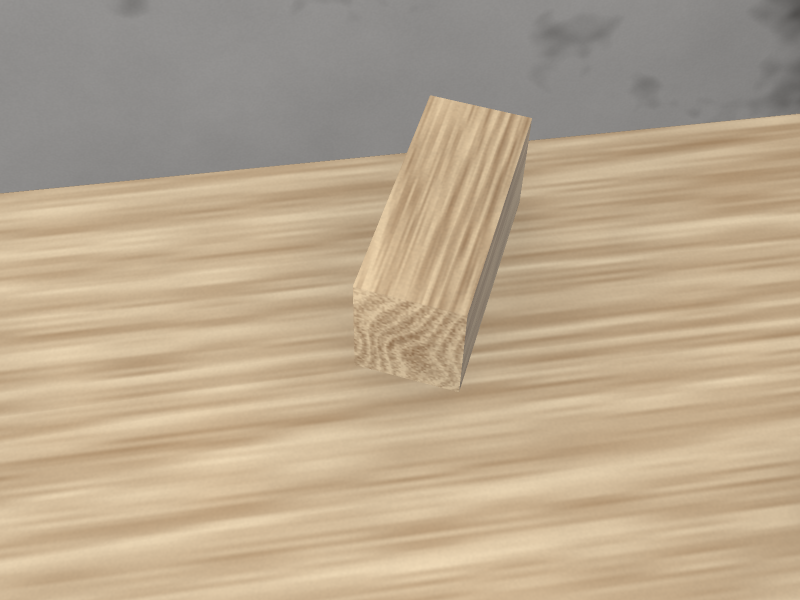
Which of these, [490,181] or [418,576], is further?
[490,181]

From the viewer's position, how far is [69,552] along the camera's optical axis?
0.780 feet

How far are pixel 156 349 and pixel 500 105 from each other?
0.149 m

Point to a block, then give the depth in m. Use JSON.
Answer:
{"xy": [440, 243], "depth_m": 0.249}

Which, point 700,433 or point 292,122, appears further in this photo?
point 292,122

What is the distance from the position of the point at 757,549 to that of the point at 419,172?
10.4cm

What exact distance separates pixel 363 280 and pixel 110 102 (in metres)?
0.135

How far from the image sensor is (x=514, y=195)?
27.5 cm

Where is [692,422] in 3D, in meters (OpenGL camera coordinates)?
(0.062, -0.026, -0.258)

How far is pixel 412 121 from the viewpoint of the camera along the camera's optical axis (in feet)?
1.207

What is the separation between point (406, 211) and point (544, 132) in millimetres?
139

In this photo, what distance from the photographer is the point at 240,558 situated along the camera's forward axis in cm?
23.8

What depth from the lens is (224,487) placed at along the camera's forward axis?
24.7cm

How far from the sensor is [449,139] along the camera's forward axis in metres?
0.266

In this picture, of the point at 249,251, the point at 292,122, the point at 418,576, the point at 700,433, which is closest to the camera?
the point at 418,576

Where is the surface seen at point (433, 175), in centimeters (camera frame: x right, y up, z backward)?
(0.7, 2.7, -26.0)

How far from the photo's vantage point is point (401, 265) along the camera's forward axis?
0.245 meters

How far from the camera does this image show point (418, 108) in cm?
36.4
